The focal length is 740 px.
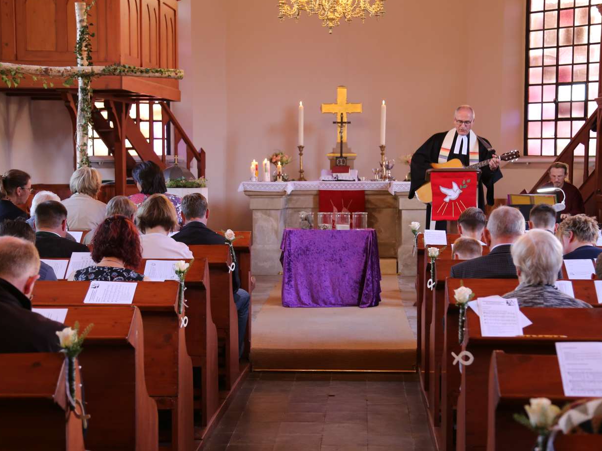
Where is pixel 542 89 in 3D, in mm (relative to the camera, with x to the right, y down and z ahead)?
(3775, -2134, 11358)

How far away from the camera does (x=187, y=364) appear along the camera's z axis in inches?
144

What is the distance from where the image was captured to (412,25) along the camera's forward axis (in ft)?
39.1

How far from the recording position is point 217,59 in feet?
40.0

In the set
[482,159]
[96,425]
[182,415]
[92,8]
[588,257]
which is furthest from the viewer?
[92,8]

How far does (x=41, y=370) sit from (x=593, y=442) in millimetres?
1526

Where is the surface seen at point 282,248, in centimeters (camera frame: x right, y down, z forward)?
(-18, 22, 710)

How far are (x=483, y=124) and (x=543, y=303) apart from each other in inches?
355

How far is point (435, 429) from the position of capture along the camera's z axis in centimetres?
411

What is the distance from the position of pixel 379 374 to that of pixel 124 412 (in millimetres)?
2843

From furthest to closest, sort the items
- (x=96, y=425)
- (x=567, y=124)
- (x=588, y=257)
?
1. (x=567, y=124)
2. (x=588, y=257)
3. (x=96, y=425)

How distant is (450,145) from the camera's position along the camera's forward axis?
7.01 m

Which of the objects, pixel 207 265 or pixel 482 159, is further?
pixel 482 159

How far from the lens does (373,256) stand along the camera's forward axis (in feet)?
23.0

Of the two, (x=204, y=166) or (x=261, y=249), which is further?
(x=204, y=166)

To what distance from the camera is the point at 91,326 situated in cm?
249

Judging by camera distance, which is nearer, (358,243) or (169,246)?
(169,246)

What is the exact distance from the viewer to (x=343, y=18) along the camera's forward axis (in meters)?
12.3

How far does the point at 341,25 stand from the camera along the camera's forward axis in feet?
39.8

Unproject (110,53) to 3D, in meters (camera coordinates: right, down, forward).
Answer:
(-2.11, -1.91, 8.24)

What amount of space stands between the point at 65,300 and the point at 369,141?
9345mm

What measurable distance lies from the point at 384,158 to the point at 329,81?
225 cm

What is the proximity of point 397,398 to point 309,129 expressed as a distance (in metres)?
7.92
